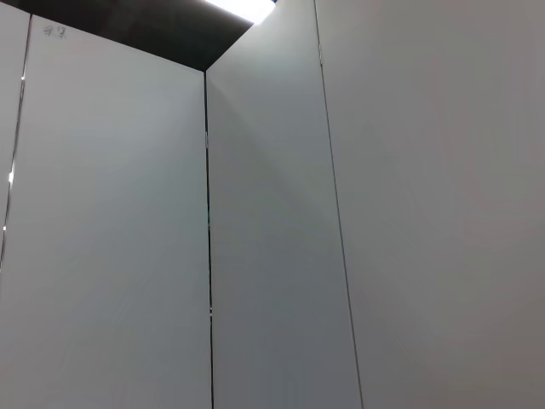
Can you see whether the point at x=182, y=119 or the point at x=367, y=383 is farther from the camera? point at x=182, y=119
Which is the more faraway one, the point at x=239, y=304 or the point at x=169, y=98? point at x=169, y=98
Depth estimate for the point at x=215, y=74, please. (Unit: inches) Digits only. 49.1
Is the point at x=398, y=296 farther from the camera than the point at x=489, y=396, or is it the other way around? point at x=398, y=296
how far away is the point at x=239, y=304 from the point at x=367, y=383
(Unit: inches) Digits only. 14.4
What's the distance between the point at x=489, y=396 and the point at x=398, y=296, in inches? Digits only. 6.6
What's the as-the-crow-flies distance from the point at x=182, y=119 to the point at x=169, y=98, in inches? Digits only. 2.2
